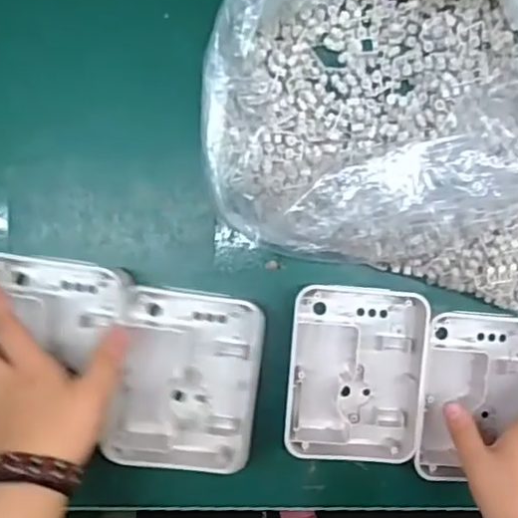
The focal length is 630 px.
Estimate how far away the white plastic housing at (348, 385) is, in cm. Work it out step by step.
Edge pixels: (357, 287), (357, 462)
Actual size ≈ 13.4 cm
Size in the image = 462 - 287 = 175 px
Distance from the camera = focal length × actual size / size in the image = 630 × 13.4 / 175 = 48.2 cm
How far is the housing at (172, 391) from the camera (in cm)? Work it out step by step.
Edge pixels: (194, 291), (172, 469)
Actual size ≈ 13.3 cm
Size in the image = √((194 - 172)² + (469 - 291)²) = 179 px
Distance from the camera = focal length × actual size / size in the image = 630 × 13.3 / 179 = 46.8 cm
